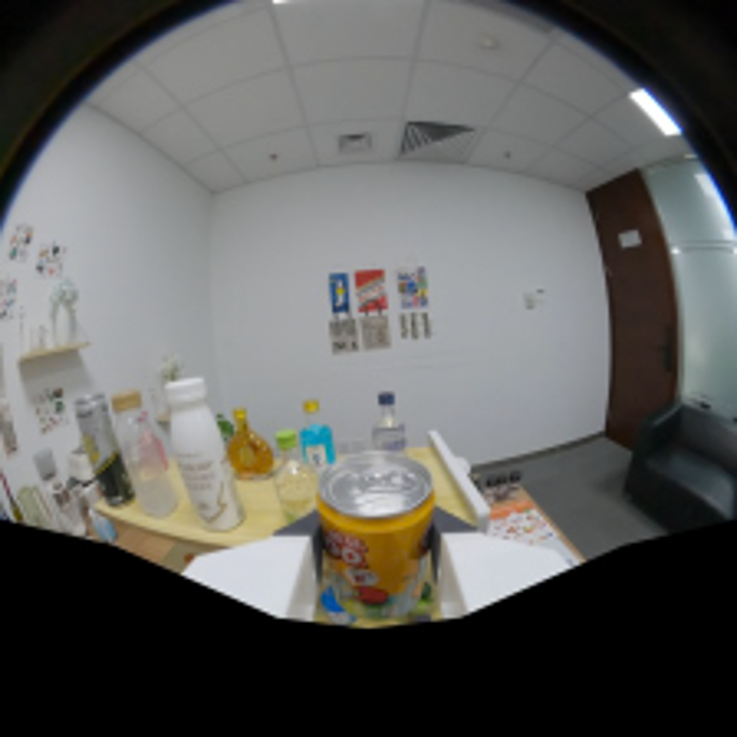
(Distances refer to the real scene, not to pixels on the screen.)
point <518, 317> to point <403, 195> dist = 130cm
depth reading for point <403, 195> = 188cm
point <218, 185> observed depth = 172cm
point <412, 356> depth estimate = 204cm
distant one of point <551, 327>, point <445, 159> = point <551, 327>
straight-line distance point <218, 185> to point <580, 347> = 340cm
